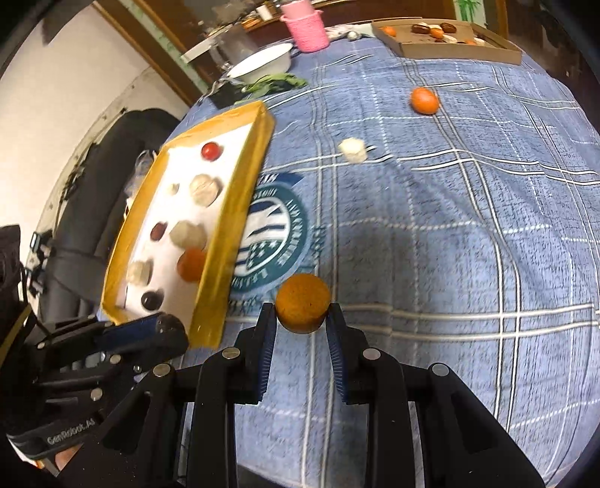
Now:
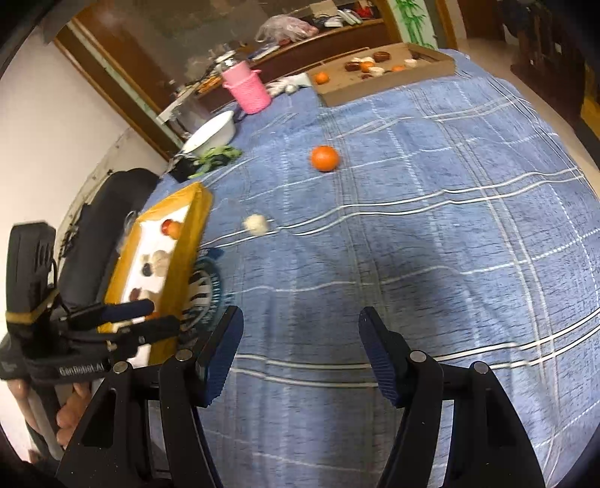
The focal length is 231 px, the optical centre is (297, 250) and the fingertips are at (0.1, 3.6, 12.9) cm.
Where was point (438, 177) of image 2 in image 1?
[530, 149]
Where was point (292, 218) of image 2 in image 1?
[396, 150]
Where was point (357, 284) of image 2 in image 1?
[487, 228]
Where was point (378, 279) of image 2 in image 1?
[501, 228]
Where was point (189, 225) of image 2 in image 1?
[251, 144]
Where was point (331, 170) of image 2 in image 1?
[429, 114]
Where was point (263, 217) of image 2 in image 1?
[362, 142]
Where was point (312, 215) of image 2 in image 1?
[420, 152]
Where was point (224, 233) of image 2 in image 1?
[300, 157]
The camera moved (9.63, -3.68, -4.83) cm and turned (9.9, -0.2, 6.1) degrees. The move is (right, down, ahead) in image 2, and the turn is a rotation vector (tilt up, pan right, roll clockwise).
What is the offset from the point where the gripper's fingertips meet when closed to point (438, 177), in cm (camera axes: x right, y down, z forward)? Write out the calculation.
Match in image 1: (530, 149)
Lens distortion: too large to triangulate
Depth: about 20.0 cm
Right of the camera: about 14.6 cm
Down from the camera: about -7.6 cm
Offset = (right, down, depth) - fingertips = (14.6, -7.6, 20.0) - (0.1, 3.6, 12.9) = (14.5, -11.2, 7.1) cm
Would closing now pinch that exact spot? no
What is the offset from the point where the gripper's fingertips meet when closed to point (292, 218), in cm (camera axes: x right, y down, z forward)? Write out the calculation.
Match in image 1: (396, 150)
Lens distortion: too large to triangulate
Depth: about 26.3 cm
Right of the camera = (x - centre x) * depth / focal length = (292 - 297) * 26.3 / 231 = -0.6 cm
Down from the camera = (y - centre y) * depth / focal length = (218 - 250) * 26.3 / 231 = -3.6 cm
Offset = (right, down, depth) - fingertips = (-0.6, -3.6, 26.3) - (0.1, 3.6, 12.9) = (-0.7, -7.2, 13.4) cm
Would closing now pinch that exact spot? no
